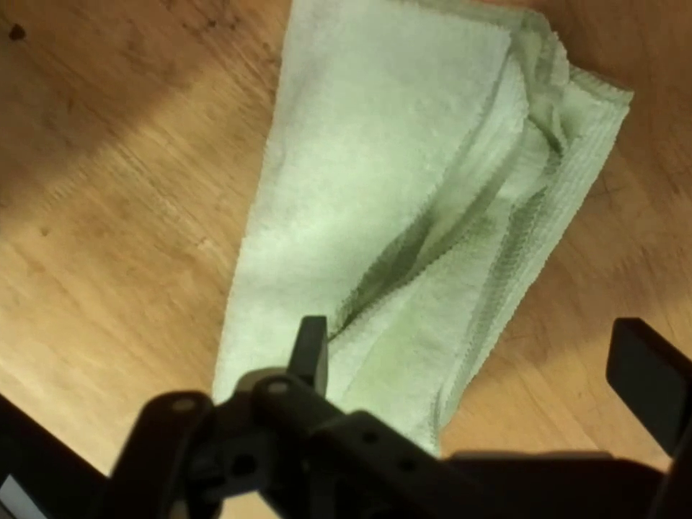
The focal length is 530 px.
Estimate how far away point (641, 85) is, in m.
0.189
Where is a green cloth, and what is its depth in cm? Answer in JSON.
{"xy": [443, 132], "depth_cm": 15.9}
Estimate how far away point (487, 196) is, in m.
0.179
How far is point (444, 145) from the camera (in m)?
0.163
